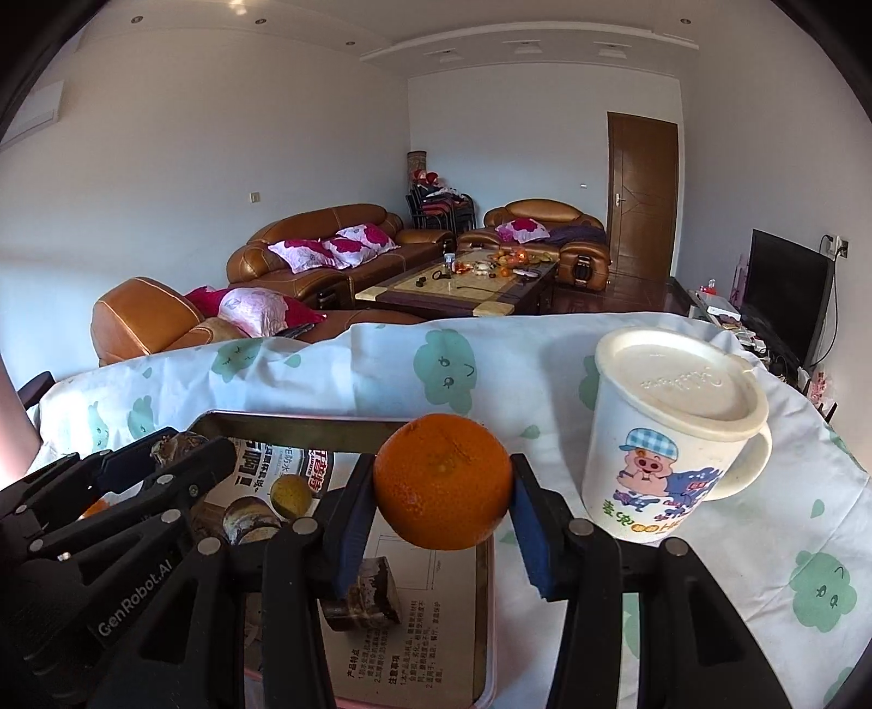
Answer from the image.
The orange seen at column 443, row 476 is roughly 4.3 centimeters across.
